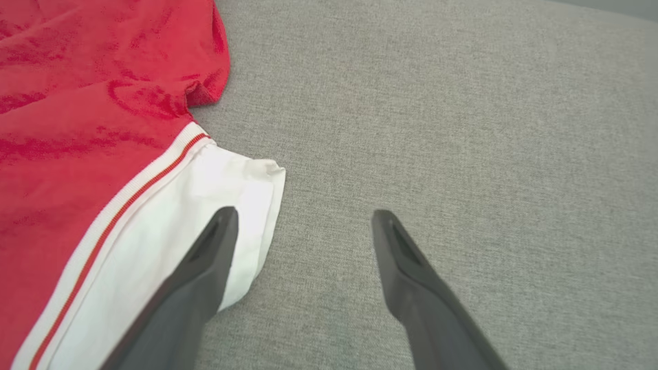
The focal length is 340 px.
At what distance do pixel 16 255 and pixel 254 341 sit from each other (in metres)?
0.128

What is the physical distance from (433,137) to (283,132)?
90 millimetres

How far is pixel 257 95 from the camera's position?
213 mm

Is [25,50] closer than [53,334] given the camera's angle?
No

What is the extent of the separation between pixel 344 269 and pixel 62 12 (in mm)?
256

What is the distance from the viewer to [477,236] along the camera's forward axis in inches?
7.36

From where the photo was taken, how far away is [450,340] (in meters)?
0.069

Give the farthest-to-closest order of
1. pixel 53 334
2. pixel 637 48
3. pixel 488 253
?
pixel 637 48 → pixel 488 253 → pixel 53 334

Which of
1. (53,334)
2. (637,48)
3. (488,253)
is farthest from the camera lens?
(637,48)

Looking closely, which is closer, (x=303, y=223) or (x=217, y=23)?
(x=303, y=223)

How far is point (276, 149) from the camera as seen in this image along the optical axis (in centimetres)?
19.6

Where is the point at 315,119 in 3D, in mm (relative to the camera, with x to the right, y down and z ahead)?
(-8, -40, 208)

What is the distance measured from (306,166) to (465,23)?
0.182 meters

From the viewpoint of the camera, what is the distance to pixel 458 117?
0.221 meters

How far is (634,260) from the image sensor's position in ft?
0.632

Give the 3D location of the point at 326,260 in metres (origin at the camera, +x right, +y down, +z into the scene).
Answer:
(-0.001, 0.038, 0.172)

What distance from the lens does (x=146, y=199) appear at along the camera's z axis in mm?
169

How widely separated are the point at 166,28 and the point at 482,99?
8.50 inches

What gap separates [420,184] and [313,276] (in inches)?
3.12

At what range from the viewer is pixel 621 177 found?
0.215 m

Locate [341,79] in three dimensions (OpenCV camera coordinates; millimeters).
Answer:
(8, -70, 226)

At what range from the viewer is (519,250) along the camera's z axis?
187mm

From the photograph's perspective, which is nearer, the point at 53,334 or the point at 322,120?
the point at 53,334
